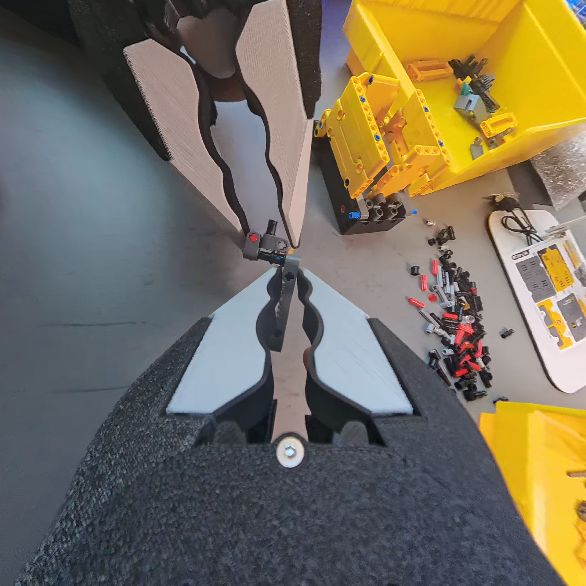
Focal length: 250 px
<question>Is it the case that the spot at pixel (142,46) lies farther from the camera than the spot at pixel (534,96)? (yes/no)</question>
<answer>No</answer>
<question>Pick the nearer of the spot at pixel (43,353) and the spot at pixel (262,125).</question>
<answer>Of the spot at pixel (43,353) and the spot at pixel (262,125), nearest the camera position is the spot at pixel (43,353).</answer>
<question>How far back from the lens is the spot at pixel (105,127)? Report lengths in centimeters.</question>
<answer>In camera coordinates, the spot at pixel (105,127) has a depth of 17.8 cm.</answer>
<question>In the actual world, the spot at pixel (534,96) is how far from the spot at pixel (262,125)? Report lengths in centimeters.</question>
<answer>The direct distance between the spot at pixel (534,96) and the spot at pixel (262,125) works out to 41.5 cm.</answer>
